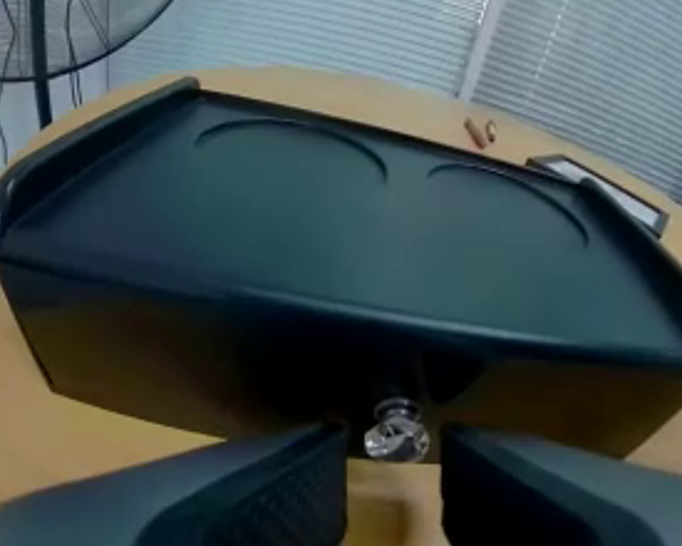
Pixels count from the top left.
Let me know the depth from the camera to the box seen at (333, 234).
Somewhere near 4.9 inches.
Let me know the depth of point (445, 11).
Somewhere near 29.5 inches.
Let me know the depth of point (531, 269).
Somewhere near 4.9 inches.
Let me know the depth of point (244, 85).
Somewhere near 19.4 inches.
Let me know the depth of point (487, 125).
Somewhere near 24.0 inches.
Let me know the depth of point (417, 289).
Somewhere near 4.5 inches.
